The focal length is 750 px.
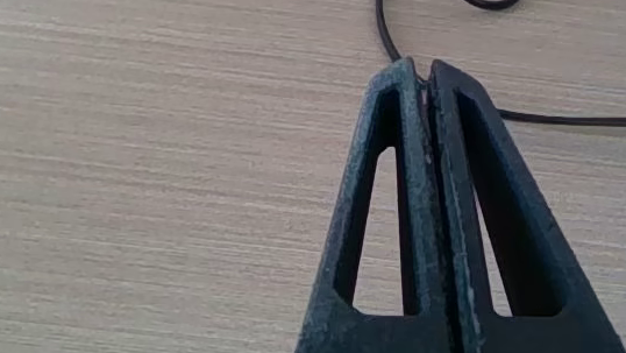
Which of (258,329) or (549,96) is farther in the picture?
(549,96)

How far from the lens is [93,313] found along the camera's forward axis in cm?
25.1

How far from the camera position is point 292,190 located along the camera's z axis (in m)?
0.28

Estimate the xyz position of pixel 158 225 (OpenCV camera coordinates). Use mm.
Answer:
(-53, 16, 270)

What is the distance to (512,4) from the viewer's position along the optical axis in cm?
34.1

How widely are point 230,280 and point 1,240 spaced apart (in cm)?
8.0

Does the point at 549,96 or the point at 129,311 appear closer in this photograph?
the point at 129,311

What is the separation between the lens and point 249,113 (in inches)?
11.82

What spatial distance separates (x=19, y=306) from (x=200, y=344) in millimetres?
60

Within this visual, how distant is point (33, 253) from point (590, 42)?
0.25 meters

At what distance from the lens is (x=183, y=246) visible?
26.6cm

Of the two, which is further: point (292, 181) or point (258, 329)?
point (292, 181)

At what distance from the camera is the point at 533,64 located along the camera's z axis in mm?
323

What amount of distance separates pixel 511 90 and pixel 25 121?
196 mm

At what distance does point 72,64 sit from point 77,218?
0.07 metres

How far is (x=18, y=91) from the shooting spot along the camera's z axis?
303 millimetres

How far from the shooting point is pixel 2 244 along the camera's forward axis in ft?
0.87

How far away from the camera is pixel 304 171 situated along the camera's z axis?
0.937 ft

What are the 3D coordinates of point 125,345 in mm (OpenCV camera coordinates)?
(-58, 52, 245)

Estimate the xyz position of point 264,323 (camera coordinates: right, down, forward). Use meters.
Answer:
(-0.015, 0.047, 0.251)

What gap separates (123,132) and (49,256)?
0.184 ft
